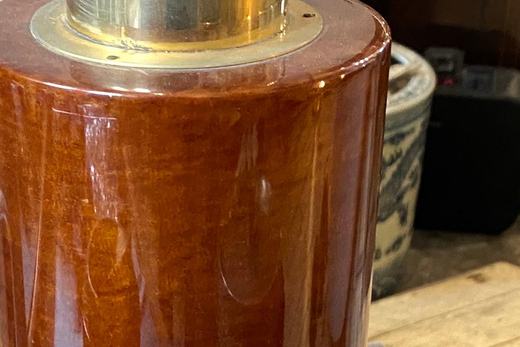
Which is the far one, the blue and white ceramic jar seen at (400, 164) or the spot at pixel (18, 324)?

The blue and white ceramic jar seen at (400, 164)

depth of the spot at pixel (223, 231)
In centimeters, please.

130.3 centimeters

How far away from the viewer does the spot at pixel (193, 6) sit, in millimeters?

1312 millimeters

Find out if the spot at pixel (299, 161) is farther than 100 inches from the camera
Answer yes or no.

No

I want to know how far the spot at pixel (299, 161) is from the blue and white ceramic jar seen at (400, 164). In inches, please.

54.0 inches

